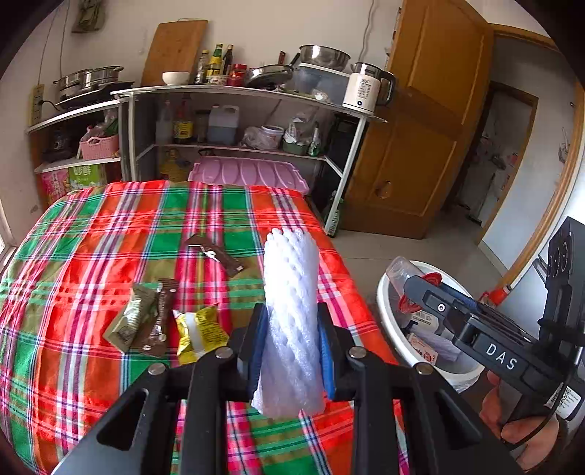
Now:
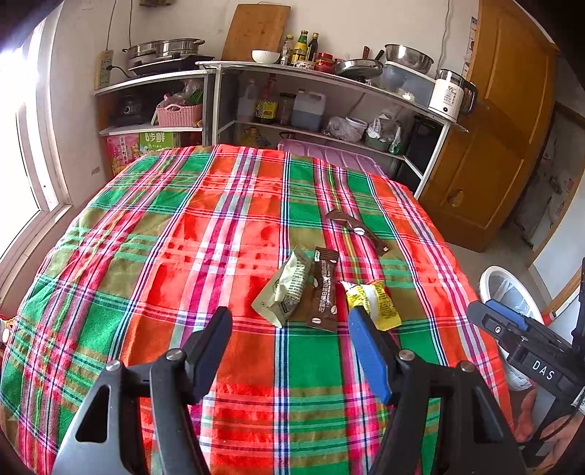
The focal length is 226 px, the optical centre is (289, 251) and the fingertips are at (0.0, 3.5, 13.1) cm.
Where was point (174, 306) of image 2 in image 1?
[61, 339]
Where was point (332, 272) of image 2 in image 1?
[170, 301]
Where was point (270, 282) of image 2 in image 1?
[118, 316]
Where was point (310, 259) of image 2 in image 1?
[153, 291]
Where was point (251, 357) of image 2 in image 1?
[105, 378]
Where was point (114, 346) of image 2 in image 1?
[30, 371]
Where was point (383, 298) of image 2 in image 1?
[205, 325]
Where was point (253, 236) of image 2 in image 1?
[115, 274]
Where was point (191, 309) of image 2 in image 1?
[70, 340]
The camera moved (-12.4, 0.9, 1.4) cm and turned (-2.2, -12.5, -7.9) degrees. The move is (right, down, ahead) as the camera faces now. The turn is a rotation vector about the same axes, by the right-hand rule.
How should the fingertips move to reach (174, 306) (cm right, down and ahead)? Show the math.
Match in image 1: (61, 339)
Lens distortion: too large to triangulate
Estimated depth ≈ 17.1 cm
Right of the camera ≈ -9.8 cm
Down from the camera ≈ 4.7 cm
From the fingertips = (right, down, depth) − fingertips = (-9.8, 4.7, 17.1) − (0.0, 3.5, 13.1) = (-9.8, 1.2, 4.0) cm
Would closing now pinch that exact spot? no
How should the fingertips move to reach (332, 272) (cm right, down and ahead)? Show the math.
Match in image 1: (170, 301)
Lens distortion: too large to triangulate
Estimated depth ≈ 21.3 cm
Right of the camera = (x − centre x) × depth ÷ focal length = (332 − 289) × 21.3 ÷ 226 = 4.1 cm
Down from the camera = (y − centre y) × depth ÷ focal length = (272 − 251) × 21.3 ÷ 226 = 2.0 cm
From the fingertips = (right, down, depth) − fingertips = (4.1, 2.0, 21.3) − (0.0, 3.5, 13.1) = (4.1, -1.5, 8.2) cm
Would closing now pinch that exact spot? no
